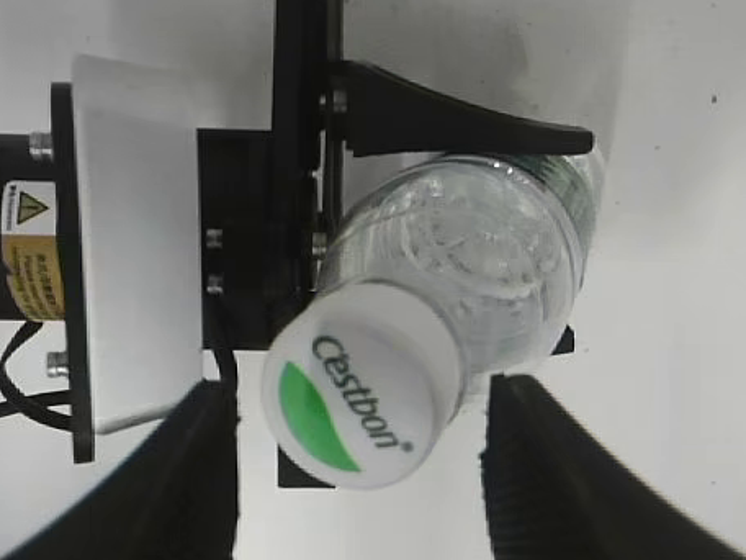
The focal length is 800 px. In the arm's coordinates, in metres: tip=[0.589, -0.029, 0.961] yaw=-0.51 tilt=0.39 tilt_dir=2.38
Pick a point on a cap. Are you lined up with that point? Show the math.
Cap: pixel (362, 383)
Where the gripper would land: (371, 424)
Offset right in the picture ~ -0.001 m
Offset up in the picture ~ 0.006 m
Picture right, in the arm's axes = (cos(yaw), sin(yaw)) = (cos(-0.51), sin(-0.51)) = (0.873, -0.488)
Picture up, in the arm's axes = (-sin(yaw), cos(yaw)) = (0.488, 0.873)
Move = offset right * picture right + offset up * picture up = -0.001 * (0.873, -0.488) + 0.006 * (0.488, 0.873) = (0.002, 0.006) m
Target = tip + move = (0.589, -0.029) + (0.002, 0.006) = (0.591, -0.023) m
Length of the move = sqrt(0.002**2 + 0.006**2) = 0.006 m
Lined up (within 0.02 m)? 0.006 < 0.02, so yes
